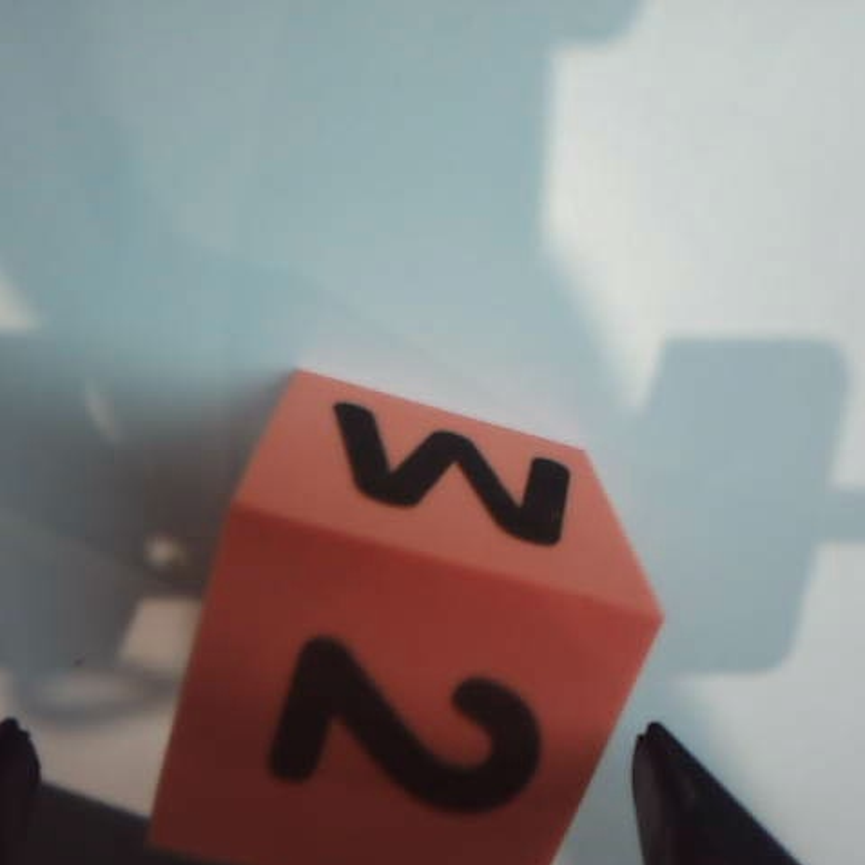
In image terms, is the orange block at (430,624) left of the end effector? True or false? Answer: false
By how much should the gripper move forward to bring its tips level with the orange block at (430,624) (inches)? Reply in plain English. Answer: The approach-axis offset between the TCP and the orange block at (430,624) is 0.4 inches.
